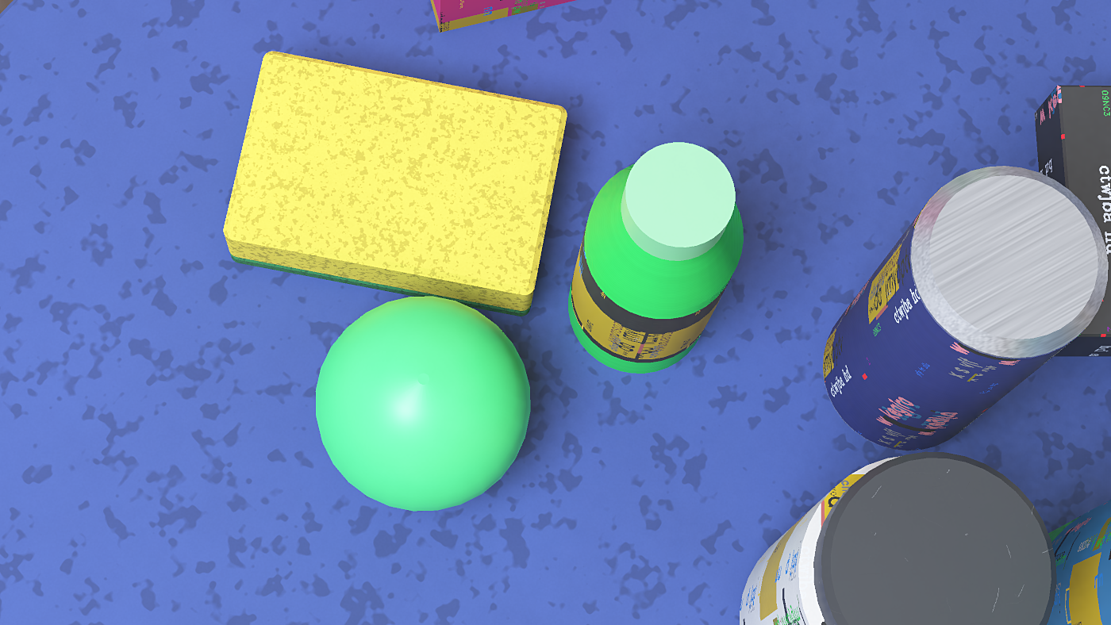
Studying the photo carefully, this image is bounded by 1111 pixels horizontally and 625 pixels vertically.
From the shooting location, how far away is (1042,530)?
53.5cm

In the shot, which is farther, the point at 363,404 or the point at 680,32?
the point at 680,32

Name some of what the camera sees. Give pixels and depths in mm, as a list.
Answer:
- sponge (394,183): 656 mm
- ball (423,404): 602 mm

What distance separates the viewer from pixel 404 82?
66.5cm

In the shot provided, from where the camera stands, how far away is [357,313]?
2.212 ft

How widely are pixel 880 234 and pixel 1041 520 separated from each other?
175mm

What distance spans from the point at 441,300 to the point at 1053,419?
0.206 meters

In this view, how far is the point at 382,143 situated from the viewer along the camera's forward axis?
659 mm

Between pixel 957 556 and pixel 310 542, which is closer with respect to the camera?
pixel 957 556

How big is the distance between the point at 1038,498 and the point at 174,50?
0.317 meters

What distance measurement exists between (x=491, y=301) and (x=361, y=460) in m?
0.080

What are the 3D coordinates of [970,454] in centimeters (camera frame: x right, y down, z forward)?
(13.4, 4.6, 67.5)

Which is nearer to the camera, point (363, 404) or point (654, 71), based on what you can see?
point (363, 404)

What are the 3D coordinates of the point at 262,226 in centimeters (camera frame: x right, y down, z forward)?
(-9.1, -2.7, 65.0)

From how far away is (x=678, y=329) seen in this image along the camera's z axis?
624mm

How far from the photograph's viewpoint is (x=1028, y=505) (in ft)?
1.762

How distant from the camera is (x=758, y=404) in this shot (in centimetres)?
67.5

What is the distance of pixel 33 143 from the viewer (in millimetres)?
682
